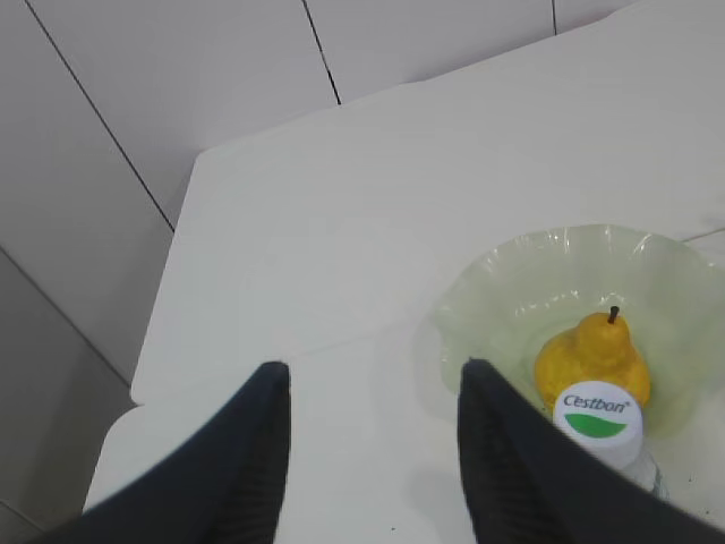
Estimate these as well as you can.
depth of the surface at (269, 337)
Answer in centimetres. Seen from the camera, the surface at (269, 337) lies at a depth of 58.1 cm.
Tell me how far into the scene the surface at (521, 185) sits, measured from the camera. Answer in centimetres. Seen from the camera, the surface at (521, 185) lies at a depth of 66.0 cm.
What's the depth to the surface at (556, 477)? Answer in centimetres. The surface at (556, 477) lies at roughly 7.5 cm from the camera.
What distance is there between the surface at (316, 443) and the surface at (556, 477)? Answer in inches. The surface at (556, 477) lies at a distance from the surface at (316, 443) of about 16.2 in.
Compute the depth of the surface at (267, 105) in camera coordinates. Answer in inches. The surface at (267, 105) is at a depth of 39.4 in.
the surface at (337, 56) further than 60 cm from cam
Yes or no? Yes.
